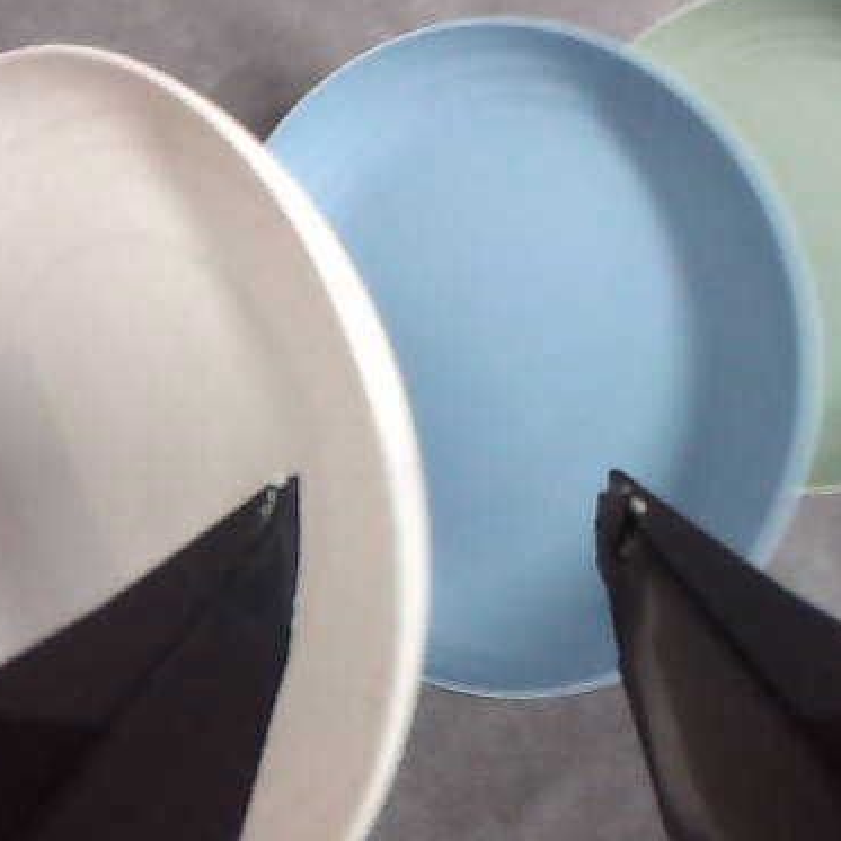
How far would my fingertips travel in a straight line to get to the light blue plate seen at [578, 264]?
(1) 953 millimetres
(2) 324 millimetres
(3) 189 millimetres
(4) 556 millimetres
-> (3)
